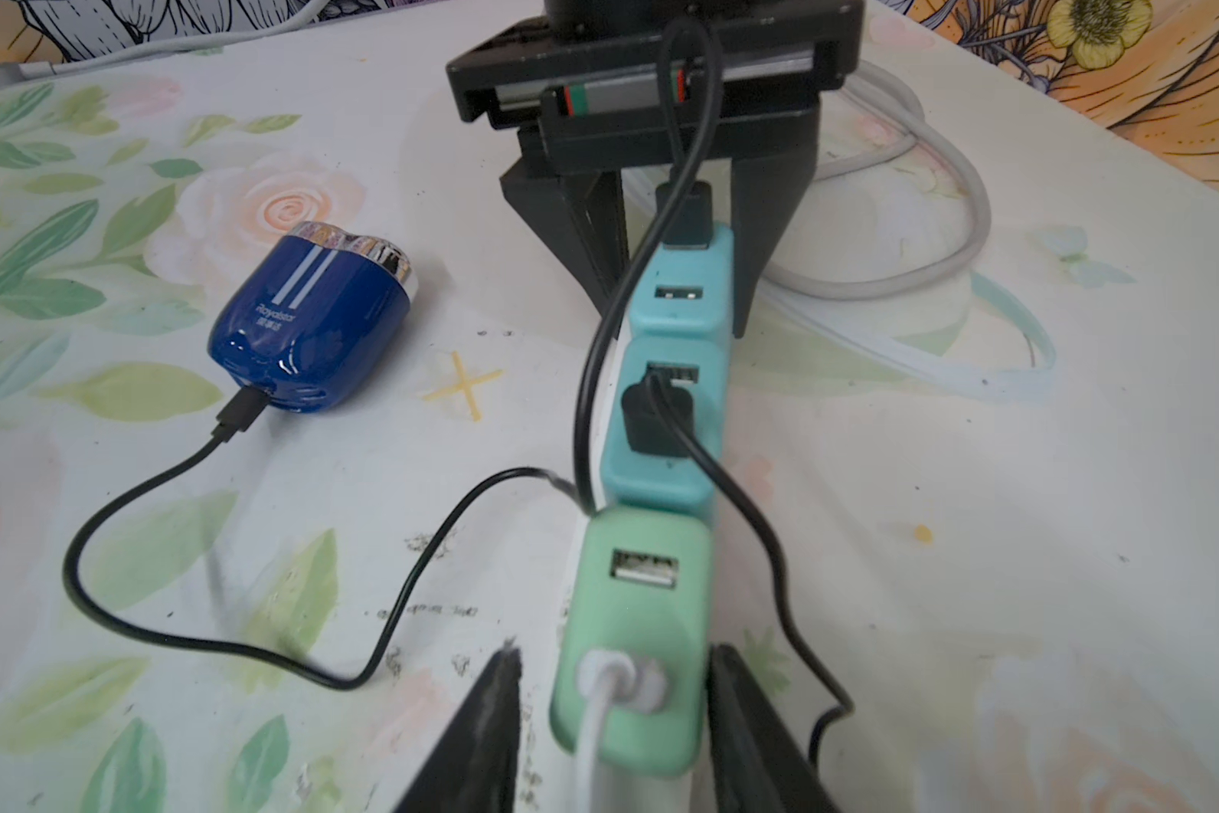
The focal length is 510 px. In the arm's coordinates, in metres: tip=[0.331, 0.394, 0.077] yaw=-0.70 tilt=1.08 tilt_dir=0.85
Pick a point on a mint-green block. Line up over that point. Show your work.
Mint-green block: pixel (640, 610)
Spot straight below the gripper: (617, 669)
Error right in the image ≈ 0.004 m
Error up in the image ≈ 0.007 m
Image right, in the arm's axes = (cos(yaw), sin(yaw)) = (cos(-0.70), sin(-0.70)) = (0.765, -0.644)
Image up, in the arm's axes = (-sin(yaw), cos(yaw)) = (0.644, 0.765)
Move = error right × image right + error up × image up = 0.004 × (0.765, -0.644) + 0.007 × (0.644, 0.765) = (0.008, 0.003) m
Goal = tip + move = (0.331, 0.394) + (0.008, 0.003) = (0.339, 0.397) m
Length of the move = √(0.008² + 0.003²) = 0.009 m
Lined up before moving (within 0.02 m)? 0.009 < 0.02, so yes
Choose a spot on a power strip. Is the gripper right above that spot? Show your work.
Power strip: pixel (661, 483)
Spot straight below the gripper: (617, 669)
Error right in the image ≈ 0.009 m
Error up in the image ≈ 0.031 m
Image right, in the arm's axes = (cos(yaw), sin(yaw)) = (cos(-0.70), sin(-0.70)) = (0.765, -0.644)
Image up, in the arm's axes = (-sin(yaw), cos(yaw)) = (0.644, 0.765)
Move = error right × image right + error up × image up = 0.009 × (0.765, -0.644) + 0.031 × (0.644, 0.765) = (0.027, 0.018) m
Goal = tip + move = (0.331, 0.394) + (0.027, 0.018) = (0.358, 0.412) m
Length of the move = √(0.027² + 0.018²) = 0.032 m
Lined up (within 0.02 m)? 0.032 ≥ 0.02, so no
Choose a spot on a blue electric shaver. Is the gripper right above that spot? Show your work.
Blue electric shaver: pixel (314, 326)
Spot straight below the gripper: (617, 669)
Error right in the image ≈ -0.105 m
Error up in the image ≈ 0.103 m
Image right, in the arm's axes = (cos(yaw), sin(yaw)) = (cos(-0.70), sin(-0.70)) = (0.765, -0.644)
Image up, in the arm's axes = (-sin(yaw), cos(yaw)) = (0.644, 0.765)
Move = error right × image right + error up × image up = -0.105 × (0.765, -0.644) + 0.103 × (0.644, 0.765) = (-0.014, 0.146) m
Goal = tip + move = (0.331, 0.394) + (-0.014, 0.146) = (0.317, 0.540) m
Length of the move = √((-0.014)² + 0.146²) = 0.147 m
Lined up (within 0.02 m)? 0.147 ≥ 0.02, so no
